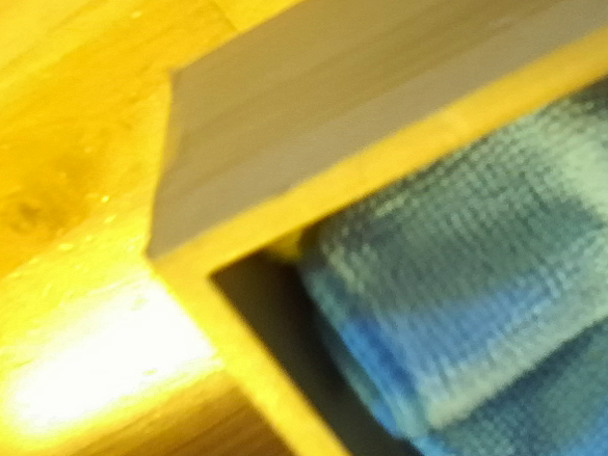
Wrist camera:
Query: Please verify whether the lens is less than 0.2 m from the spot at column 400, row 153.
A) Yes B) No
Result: A
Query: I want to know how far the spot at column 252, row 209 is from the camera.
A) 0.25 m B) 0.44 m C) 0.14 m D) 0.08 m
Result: C
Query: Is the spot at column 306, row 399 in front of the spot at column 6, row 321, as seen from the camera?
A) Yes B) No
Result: A
